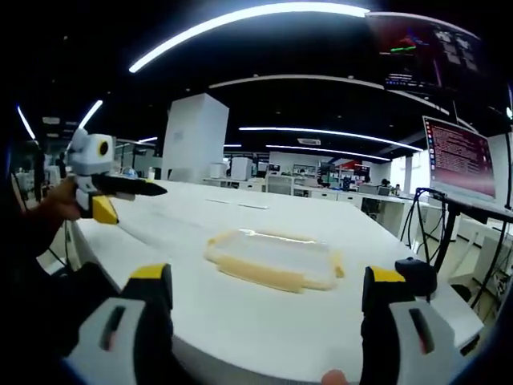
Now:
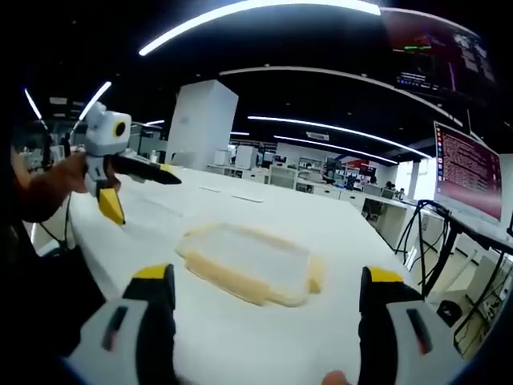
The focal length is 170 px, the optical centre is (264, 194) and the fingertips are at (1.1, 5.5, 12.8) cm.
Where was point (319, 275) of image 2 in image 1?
[342, 263]
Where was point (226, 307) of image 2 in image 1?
[267, 299]
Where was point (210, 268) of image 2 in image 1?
[241, 268]
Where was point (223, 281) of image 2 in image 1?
[257, 277]
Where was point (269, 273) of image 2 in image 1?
[298, 266]
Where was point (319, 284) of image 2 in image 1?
[343, 270]
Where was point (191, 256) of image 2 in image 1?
[221, 260]
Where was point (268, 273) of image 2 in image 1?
[296, 266]
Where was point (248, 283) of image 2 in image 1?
[280, 276]
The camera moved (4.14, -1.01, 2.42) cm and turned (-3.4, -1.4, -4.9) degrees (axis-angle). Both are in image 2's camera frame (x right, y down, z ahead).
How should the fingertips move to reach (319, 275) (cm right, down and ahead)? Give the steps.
In image 1: (342, 263)
Lens distortion: too large to triangulate
Estimated depth ≈ 22.1 cm
Right of the camera ≈ 8.1 cm
Down from the camera ≈ 12.0 cm
From the fingertips = (right, down, depth) - fingertips = (8.1, 12.0, 22.1) - (1.1, 5.5, 12.8) = (7.0, 6.5, 9.3) cm
Between the fingers? no
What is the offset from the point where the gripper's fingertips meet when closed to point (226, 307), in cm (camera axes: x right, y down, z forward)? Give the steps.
In image 1: (267, 299)
Lens distortion: too large to triangulate
Estimated depth ≈ 14.5 cm
Right of the camera ≈ -4.0 cm
Down from the camera ≈ 11.8 cm
From the fingertips = (right, down, depth) - fingertips = (-4.0, 11.8, 14.5) - (1.1, 5.5, 12.8) = (-5.1, 6.3, 1.7) cm
Between the fingers? no
